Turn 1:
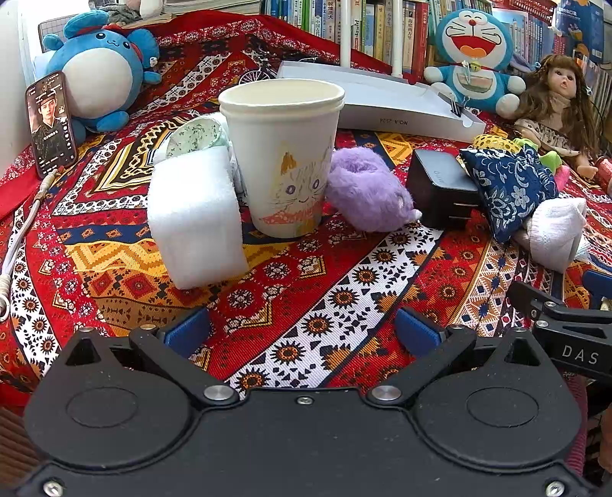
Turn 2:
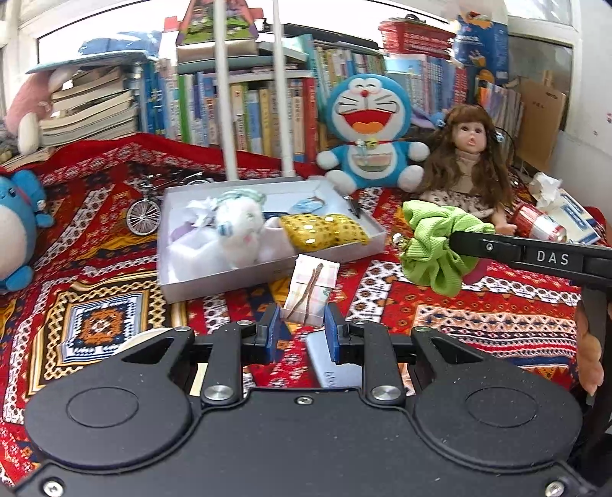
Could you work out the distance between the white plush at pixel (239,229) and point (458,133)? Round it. approx. 0.43 metres
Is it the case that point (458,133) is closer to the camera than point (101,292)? no
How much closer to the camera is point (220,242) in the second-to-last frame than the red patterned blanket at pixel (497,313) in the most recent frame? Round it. 0.15 metres
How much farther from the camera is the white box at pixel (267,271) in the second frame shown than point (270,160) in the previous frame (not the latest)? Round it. 0.18 metres
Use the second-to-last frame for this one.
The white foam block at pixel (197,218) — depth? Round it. approx. 0.13 metres
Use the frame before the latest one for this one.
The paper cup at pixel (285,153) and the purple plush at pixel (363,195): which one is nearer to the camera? the paper cup
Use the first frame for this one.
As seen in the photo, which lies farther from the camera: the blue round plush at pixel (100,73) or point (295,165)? the blue round plush at pixel (100,73)
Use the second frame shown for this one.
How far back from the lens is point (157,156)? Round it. approx. 0.45 metres
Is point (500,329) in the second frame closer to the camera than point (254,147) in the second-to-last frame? no
